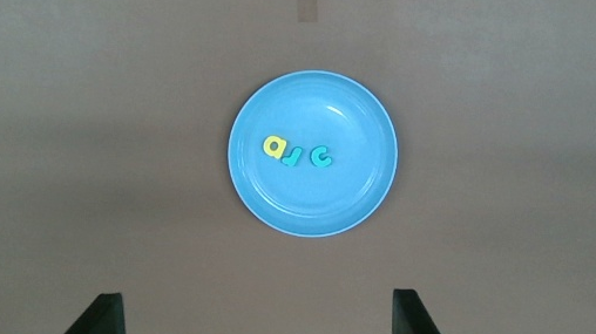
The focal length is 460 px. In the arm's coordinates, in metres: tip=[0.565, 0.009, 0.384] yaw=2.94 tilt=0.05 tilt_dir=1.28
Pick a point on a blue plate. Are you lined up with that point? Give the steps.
Blue plate: at (345, 184)
Where the gripper would land: (283, 137)
Error right in the image ~ 0.075 m
Error up in the image ~ -0.060 m
Image right, in the arm's axes = (cos(yaw), sin(yaw)) = (cos(2.94), sin(2.94)) = (-0.980, 0.200)
Image up, in the arm's axes = (-sin(yaw), cos(yaw)) = (-0.200, -0.980)
Move = error right * image right + error up * image up = 0.075 * (-0.980, 0.200) + (-0.060) * (-0.200, -0.980) = (-0.061, 0.074) m
Target = tip + move = (0.565, 0.009) + (-0.061, 0.074) = (0.504, 0.083) m
Distance to move = sqrt((-0.061)**2 + 0.074**2) = 0.096 m
Lined up (within 0.02 m)? 0.096 >= 0.02, so no
